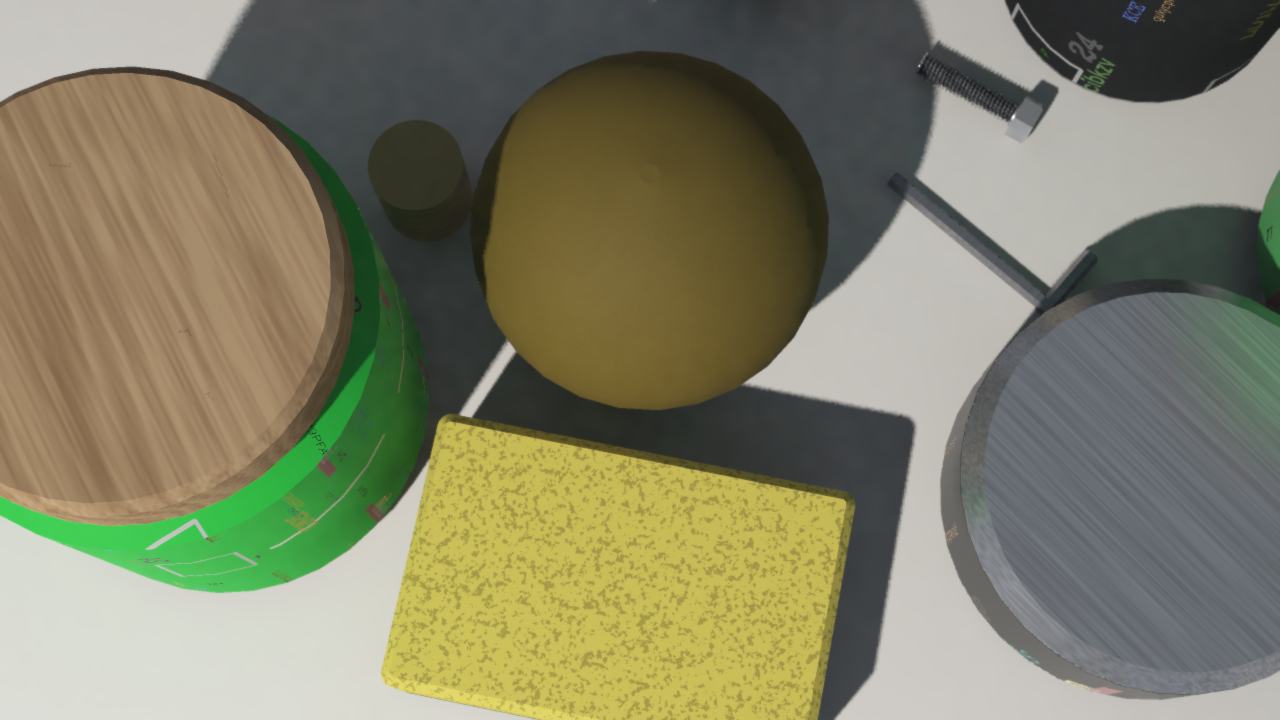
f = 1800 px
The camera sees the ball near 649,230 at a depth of 333 millimetres.
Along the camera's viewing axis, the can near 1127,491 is 359 millimetres out.
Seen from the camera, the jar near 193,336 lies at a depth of 299 millimetres.
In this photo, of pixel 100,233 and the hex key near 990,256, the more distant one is the hex key near 990,256.
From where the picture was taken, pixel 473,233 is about 361 millimetres away.
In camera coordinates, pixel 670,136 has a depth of 337 millimetres.
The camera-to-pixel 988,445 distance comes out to 361 millimetres.
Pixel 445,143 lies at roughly 388 millimetres from the camera.
